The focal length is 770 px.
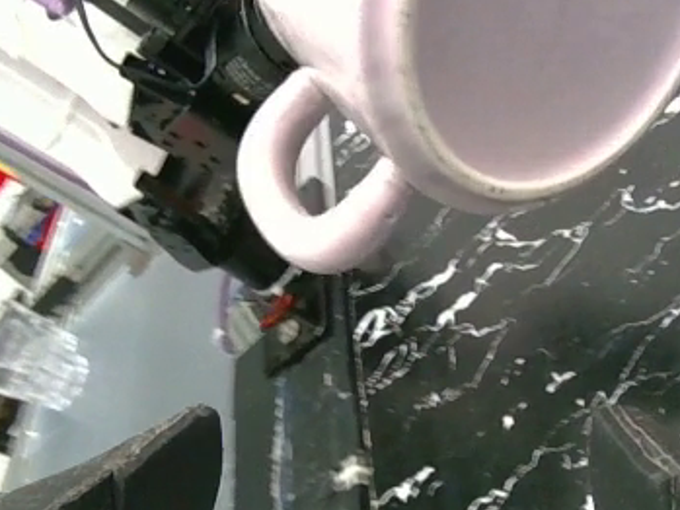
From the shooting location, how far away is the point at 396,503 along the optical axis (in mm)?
407

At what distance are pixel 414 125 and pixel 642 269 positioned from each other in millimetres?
241

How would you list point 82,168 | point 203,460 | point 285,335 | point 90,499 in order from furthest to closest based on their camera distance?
point 285,335 → point 82,168 → point 203,460 → point 90,499

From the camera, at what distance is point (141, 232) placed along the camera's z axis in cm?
96.6

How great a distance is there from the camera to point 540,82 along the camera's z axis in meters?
0.173

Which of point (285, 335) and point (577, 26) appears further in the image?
point (285, 335)

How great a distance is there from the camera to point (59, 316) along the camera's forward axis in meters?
1.129

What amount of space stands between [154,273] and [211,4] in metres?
0.604

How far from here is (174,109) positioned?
406 millimetres

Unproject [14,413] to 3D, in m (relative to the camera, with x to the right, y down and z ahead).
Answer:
(-0.639, 0.318, 1.588)

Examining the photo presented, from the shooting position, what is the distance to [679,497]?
9.0cm

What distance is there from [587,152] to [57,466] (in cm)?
78.7

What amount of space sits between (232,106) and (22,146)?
0.570 m

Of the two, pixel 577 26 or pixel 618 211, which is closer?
pixel 577 26

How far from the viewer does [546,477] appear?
33.9cm

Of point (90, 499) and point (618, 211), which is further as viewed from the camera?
point (618, 211)

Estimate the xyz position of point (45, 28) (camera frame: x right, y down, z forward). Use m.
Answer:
(-0.140, -0.109, 0.405)

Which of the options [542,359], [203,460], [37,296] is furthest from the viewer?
[37,296]

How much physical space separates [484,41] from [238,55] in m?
0.220

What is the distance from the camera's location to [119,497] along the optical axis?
10.1cm

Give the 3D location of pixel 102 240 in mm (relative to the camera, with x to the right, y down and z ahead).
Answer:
(-321, -17, 1108)

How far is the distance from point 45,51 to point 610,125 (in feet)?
1.062

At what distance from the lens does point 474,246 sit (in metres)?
0.477
